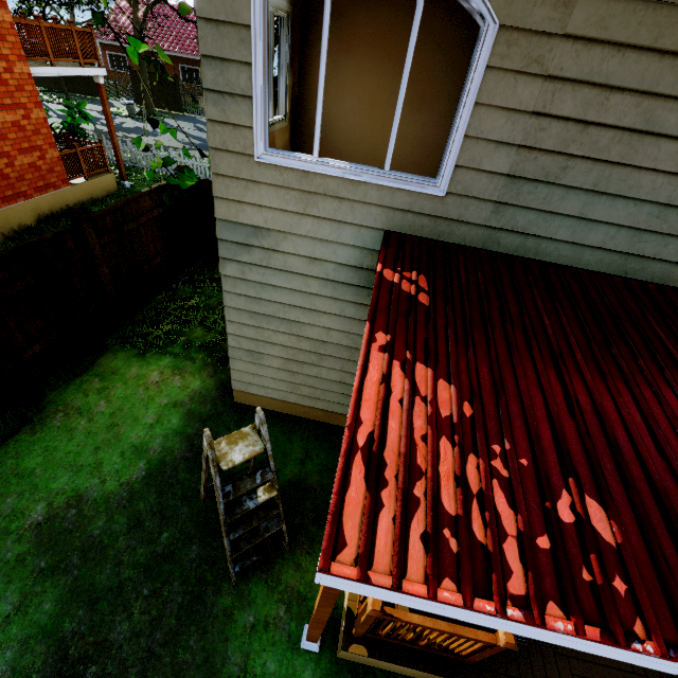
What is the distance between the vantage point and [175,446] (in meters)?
5.34

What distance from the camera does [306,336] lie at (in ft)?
16.0

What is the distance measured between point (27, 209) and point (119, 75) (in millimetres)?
32898

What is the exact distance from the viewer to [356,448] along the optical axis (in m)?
2.01

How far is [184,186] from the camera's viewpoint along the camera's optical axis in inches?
119

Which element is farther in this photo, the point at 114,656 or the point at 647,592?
the point at 114,656

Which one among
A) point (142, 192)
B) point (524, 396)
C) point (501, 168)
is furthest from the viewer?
point (142, 192)

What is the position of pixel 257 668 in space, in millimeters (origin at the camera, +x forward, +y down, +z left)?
(3549, 3455, 848)

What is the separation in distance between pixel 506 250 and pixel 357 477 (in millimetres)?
3016

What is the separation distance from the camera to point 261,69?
10.0 feet

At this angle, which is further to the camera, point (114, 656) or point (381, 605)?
point (114, 656)

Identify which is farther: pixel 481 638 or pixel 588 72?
pixel 481 638

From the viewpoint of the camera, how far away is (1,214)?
29.9 ft

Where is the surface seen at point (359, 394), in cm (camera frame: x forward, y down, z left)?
(225, 37, -14)

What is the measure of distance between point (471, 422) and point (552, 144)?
2.64 metres

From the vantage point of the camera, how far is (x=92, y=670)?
339cm

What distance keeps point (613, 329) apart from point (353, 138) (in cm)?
500

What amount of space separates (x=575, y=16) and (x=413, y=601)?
13.3 ft

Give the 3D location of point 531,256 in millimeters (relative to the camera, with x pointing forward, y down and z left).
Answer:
(3668, -888, -2080)

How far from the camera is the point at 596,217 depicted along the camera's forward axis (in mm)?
3330

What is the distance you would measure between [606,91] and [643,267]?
5.88ft

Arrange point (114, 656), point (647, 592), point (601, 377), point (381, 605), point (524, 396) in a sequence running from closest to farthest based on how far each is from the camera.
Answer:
point (647, 592)
point (524, 396)
point (601, 377)
point (381, 605)
point (114, 656)

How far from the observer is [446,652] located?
3455 millimetres
